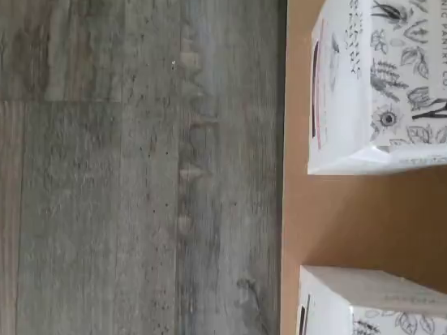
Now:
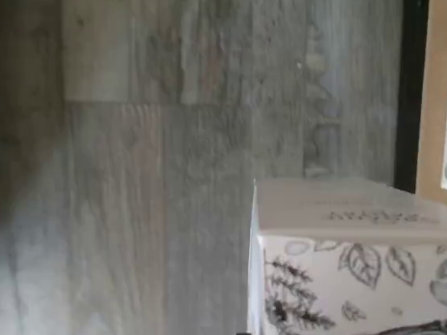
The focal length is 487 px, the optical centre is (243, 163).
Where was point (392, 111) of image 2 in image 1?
[272, 110]
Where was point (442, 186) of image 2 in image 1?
[307, 170]
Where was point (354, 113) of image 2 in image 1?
[233, 112]
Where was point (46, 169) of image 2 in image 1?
out of view
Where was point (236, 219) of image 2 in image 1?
[102, 226]
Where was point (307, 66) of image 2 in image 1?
[181, 64]
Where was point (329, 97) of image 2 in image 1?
[205, 95]
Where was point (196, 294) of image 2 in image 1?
[52, 316]
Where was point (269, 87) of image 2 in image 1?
[141, 83]
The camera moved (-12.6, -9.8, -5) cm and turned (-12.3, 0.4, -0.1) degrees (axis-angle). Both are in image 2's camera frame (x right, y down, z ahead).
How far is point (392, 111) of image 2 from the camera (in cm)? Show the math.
Same point in image 1: (272, 110)
Lens distortion: small
Corrected for the turn = (272, 110) rotated by (12.3, -0.4, 0.1) degrees = (270, 0)
Parallax in x = 270 − 392 = -122 px
Pixels from centre = 270 − 243 = 27 px
Depth = (focal length × move right − pixels from centre × move ahead) ÷ parallax = (487 × (-12.6) − 27 × (-5)) ÷ (-122) = (-6136.2 − (-135)) ÷ (-122) = -6001.2 ÷ (-122) = 49.2 cm
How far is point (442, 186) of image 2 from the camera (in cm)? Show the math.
Same point in image 1: (307, 170)
Lens distortion: small
Corrected for the turn = (307, 170) rotated by (12.3, -0.4, 0.1) degrees = (305, 64)
Parallax in x = 305 − 442 = -137 px
Pixels from centre = 305 − 243 = 62 px
Depth = (focal length × move right − pixels from centre × move ahead) ÷ parallax = (487 × (-12.6) − 62 × (-5)) ÷ (-137) = (-6136.2 − (-310)) ÷ (-137) = -5826.2 ÷ (-137) = 42.5 cm
